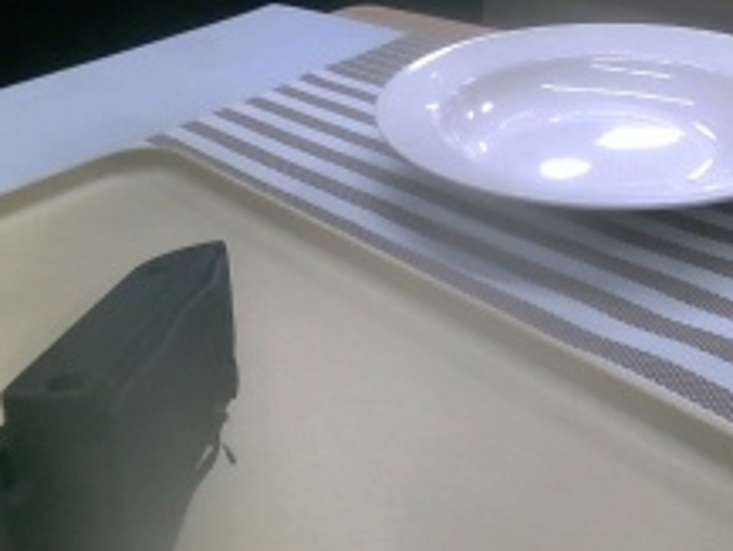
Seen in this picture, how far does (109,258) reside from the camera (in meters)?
0.32

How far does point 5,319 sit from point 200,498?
5.22 inches

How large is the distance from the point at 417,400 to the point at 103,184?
0.746 feet

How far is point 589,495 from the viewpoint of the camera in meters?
0.19

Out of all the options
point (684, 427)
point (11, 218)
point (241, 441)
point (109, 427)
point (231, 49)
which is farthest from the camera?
point (231, 49)

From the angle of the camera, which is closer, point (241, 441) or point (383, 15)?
point (241, 441)

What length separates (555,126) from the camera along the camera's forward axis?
37.0cm

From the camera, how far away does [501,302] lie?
26.7 cm

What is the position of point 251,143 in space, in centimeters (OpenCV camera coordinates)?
(-6.2, -7.3, 40.9)

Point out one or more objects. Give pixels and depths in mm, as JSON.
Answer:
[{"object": "beige tray", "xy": [434, 458], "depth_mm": 209}]

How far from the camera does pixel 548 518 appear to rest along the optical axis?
188 millimetres

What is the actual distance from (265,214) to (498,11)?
5.113 ft

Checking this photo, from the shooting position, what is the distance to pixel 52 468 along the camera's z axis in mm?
69

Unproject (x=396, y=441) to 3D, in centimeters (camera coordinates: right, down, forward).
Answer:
(1.0, 4.8, 21.7)

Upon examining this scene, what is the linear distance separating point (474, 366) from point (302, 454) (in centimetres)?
6.1

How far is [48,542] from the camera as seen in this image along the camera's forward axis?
0.235 ft

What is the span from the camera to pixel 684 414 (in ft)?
0.65

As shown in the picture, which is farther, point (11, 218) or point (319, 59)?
point (319, 59)
